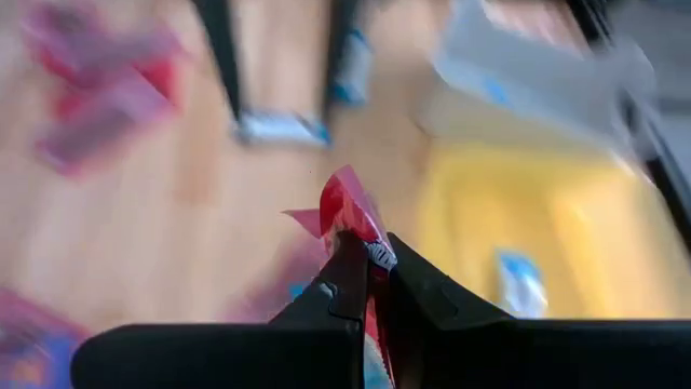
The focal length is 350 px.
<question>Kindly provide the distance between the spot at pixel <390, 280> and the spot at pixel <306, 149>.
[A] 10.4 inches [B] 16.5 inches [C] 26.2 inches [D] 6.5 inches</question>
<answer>[A]</answer>
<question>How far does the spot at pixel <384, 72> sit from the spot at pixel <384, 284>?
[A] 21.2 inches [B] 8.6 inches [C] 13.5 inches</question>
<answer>[C]</answer>
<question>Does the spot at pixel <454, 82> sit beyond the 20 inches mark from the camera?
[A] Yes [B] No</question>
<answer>[B]</answer>
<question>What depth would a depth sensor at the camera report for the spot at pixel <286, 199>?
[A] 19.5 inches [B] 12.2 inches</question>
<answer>[B]</answer>
